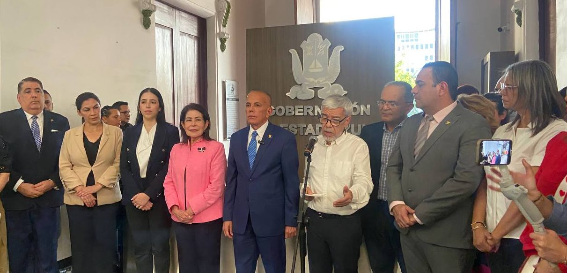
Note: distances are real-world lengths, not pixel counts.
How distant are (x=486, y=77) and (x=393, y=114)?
11.7 ft

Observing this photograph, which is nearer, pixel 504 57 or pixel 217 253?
pixel 217 253

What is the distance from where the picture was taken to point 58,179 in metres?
2.89

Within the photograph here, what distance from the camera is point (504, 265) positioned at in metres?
1.78

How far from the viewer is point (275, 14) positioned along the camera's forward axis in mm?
7086

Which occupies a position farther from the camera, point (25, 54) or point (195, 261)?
point (25, 54)

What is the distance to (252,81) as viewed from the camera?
4.87 m

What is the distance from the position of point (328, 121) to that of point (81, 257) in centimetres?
191

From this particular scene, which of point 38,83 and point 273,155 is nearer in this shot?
point 273,155

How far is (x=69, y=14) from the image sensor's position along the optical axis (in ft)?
11.6

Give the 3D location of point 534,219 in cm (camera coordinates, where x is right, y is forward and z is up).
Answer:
(69, 110, -23)

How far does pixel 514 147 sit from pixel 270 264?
142 centimetres

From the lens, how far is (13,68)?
2994mm

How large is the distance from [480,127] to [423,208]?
0.46 metres

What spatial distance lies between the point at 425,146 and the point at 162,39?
379cm

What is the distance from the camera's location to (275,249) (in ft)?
7.75

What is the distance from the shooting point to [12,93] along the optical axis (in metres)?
2.94

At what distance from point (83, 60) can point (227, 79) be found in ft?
8.84

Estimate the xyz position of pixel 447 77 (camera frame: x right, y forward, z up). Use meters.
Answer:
(0.81, 1.98, 0.29)

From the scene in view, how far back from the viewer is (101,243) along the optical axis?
107 inches

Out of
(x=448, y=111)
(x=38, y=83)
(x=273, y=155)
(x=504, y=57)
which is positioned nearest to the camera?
(x=448, y=111)

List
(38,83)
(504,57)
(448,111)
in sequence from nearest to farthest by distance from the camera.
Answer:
(448,111) → (38,83) → (504,57)

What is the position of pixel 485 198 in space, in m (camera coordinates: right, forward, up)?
(0.93, 1.86, -0.29)
